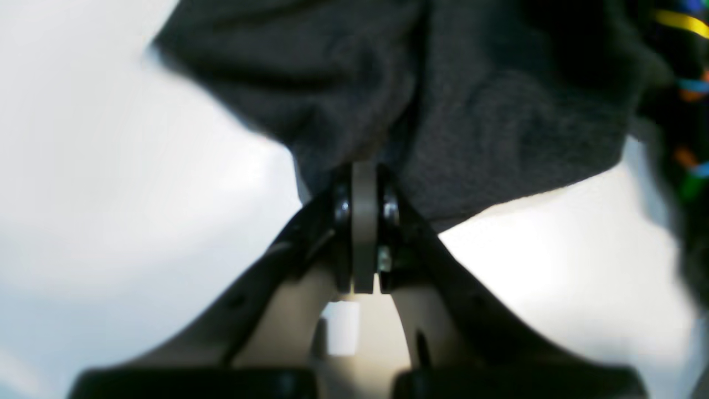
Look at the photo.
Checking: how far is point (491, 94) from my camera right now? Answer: 15.8 cm
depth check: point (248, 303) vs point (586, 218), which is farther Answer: Point (586, 218)
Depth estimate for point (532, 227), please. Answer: 17.1 cm
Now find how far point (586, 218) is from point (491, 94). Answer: 9.3 cm
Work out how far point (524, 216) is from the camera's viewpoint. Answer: 17.1 cm
